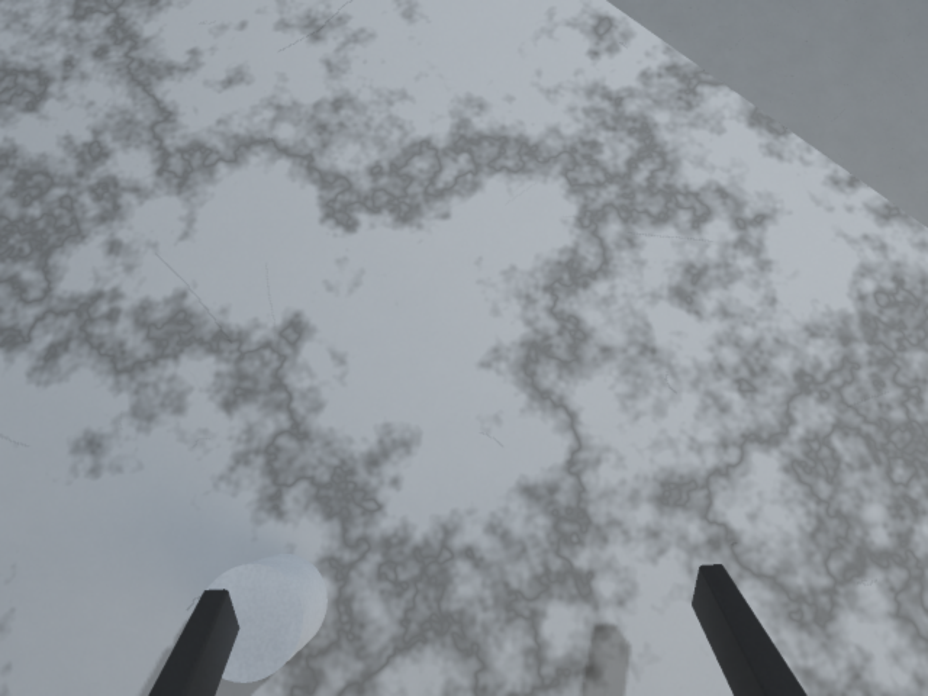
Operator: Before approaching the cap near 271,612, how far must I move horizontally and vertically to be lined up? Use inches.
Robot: 1.6 inches left; 0.3 inches down.
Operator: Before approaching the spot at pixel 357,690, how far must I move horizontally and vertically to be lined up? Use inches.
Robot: 1.0 inches left; 1.5 inches down.
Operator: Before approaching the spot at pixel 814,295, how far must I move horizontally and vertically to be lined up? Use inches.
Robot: 4.0 inches right; 1.5 inches up.
